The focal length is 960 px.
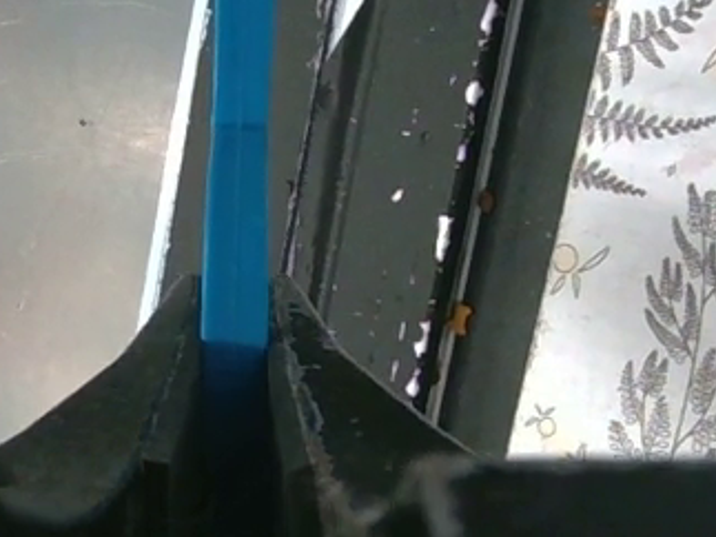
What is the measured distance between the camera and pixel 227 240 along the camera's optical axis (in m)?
0.110

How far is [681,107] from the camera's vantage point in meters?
0.284

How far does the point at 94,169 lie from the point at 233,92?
1.049 feet

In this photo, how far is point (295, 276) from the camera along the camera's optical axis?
0.356 metres

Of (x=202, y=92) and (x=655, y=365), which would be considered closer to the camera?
(x=655, y=365)

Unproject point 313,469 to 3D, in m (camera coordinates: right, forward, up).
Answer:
(-0.004, 0.076, -0.015)

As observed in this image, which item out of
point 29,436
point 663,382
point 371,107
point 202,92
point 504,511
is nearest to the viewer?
point 504,511

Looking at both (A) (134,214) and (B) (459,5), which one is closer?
(B) (459,5)

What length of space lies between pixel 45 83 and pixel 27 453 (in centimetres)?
38.1

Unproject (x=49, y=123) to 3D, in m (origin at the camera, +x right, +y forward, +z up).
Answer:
(-0.143, 0.426, 0.067)

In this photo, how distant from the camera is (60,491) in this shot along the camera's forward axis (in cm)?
6.9

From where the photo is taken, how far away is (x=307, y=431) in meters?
0.087

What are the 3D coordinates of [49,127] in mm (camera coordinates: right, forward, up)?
(-143, 426, 65)

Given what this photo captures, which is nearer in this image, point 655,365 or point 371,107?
point 655,365

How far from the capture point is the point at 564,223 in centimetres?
30.4

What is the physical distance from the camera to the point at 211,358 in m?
0.111

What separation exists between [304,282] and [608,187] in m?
0.114

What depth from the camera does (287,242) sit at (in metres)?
0.355

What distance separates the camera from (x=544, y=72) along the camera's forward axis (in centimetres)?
30.8

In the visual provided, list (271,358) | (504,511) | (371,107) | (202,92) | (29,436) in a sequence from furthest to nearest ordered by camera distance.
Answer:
1. (202,92)
2. (371,107)
3. (271,358)
4. (29,436)
5. (504,511)

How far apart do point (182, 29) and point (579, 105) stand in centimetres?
16.6

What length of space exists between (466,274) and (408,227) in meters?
0.025

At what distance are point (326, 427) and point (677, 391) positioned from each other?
223 mm
